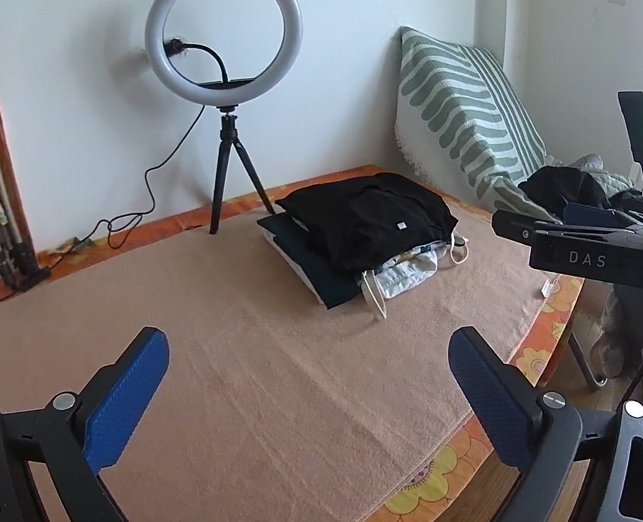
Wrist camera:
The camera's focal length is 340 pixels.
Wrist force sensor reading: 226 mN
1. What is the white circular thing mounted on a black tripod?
It is a ring light.
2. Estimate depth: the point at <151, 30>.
Roughly 35.3 cm from the viewpoint.
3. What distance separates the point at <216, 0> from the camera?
I'd say 44.2 cm.
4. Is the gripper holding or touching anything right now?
No, nothing
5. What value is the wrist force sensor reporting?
The wrist force sensor is reporting 226 mN.
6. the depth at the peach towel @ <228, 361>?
Approximately 34.3 cm.
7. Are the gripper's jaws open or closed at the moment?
The gripper is open, with its jaws spread wide apart.
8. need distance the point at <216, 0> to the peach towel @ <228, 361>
Approximately 59.4 cm.
